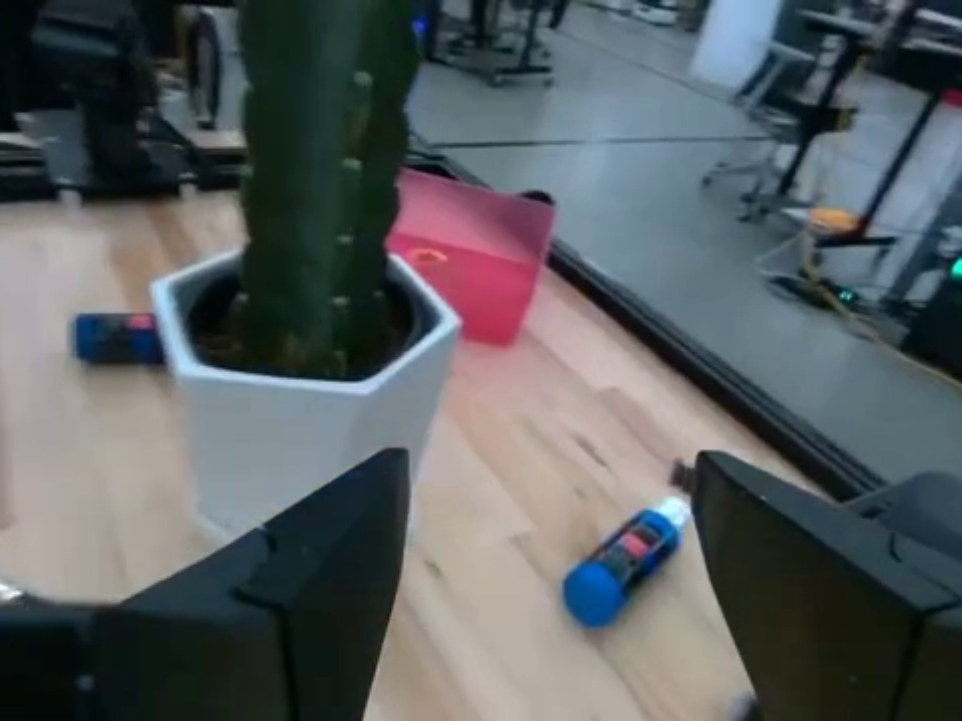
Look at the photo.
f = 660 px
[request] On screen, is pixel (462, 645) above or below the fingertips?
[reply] Below.
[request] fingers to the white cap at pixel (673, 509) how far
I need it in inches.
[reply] About 12.7 inches.
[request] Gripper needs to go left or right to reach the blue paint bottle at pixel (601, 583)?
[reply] Right.
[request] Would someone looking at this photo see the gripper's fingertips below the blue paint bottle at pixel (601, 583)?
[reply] No.
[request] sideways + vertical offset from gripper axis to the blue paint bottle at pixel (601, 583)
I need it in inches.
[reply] Right: 1.9 inches, down: 6.9 inches.
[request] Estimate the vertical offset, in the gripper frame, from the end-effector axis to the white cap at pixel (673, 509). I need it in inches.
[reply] Down: 6.8 inches.
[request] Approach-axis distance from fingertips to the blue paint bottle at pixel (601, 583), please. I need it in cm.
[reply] About 18.7 centimeters.
